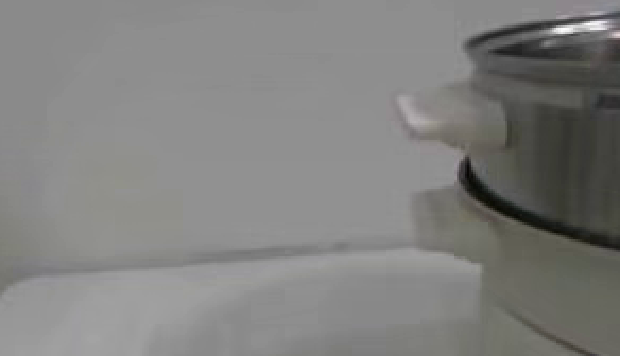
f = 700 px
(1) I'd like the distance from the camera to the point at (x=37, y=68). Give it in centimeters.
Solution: 65.6 centimeters
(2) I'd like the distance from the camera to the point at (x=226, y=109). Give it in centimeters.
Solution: 66.9 centimeters
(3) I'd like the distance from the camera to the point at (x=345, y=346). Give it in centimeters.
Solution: 52.3 centimeters
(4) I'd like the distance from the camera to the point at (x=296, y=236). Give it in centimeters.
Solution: 70.2 centimeters
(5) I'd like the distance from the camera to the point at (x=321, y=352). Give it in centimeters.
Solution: 51.5 centimeters
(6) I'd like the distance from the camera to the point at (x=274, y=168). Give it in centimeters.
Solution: 68.4 centimeters
